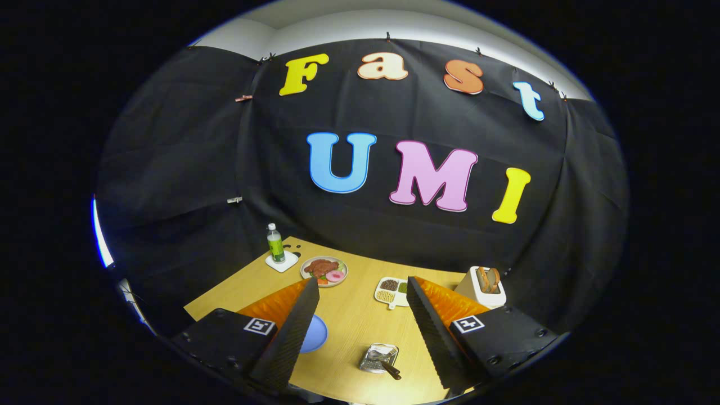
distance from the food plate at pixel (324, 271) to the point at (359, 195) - 41.4 cm
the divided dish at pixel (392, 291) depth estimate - 63.2 cm
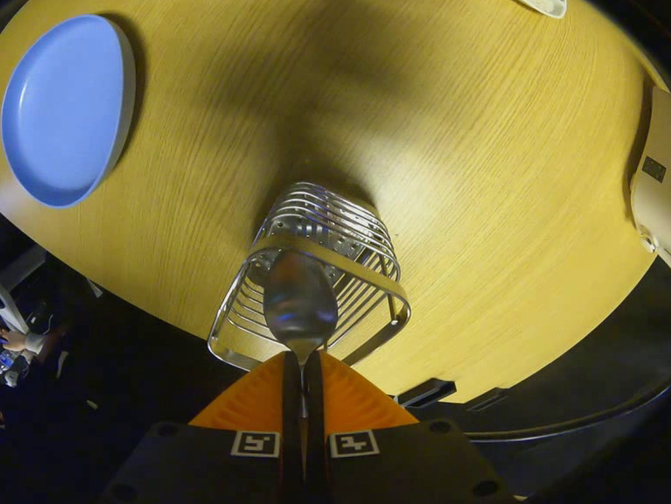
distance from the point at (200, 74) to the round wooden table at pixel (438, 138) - 15.9 cm
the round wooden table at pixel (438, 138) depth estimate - 15.7 cm
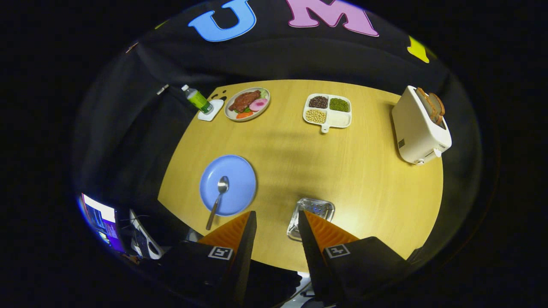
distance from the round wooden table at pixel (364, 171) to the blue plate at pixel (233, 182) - 36.8 cm
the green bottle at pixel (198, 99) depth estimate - 50.6 cm
